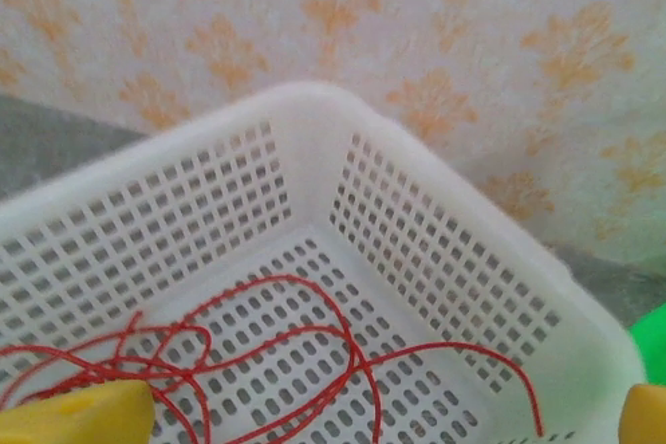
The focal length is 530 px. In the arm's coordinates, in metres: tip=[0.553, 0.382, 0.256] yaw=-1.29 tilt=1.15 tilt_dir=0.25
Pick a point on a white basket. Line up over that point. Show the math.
White basket: at (295, 181)
Spot straight below the gripper: below the image
Error right in the image ≈ -0.053 m
Error up in the image ≈ 0.215 m
Image right, in the arm's axes = (cos(yaw), sin(yaw)) = (cos(-1.29), sin(-1.29)) = (0.277, -0.961)
Image up, in the arm's axes = (-sin(yaw), cos(yaw)) = (0.961, 0.277)
Move = error right × image right + error up × image up = -0.053 × (0.277, -0.961) + 0.215 × (0.961, 0.277) = (0.192, 0.110) m
New position = tip + move = (0.553, 0.382) + (0.192, 0.110) = (0.745, 0.492) m
Length of the move = √(0.192² + 0.110²) = 0.221 m
Already lined up (within 0.02 m)? 0.221 ≥ 0.02, so no
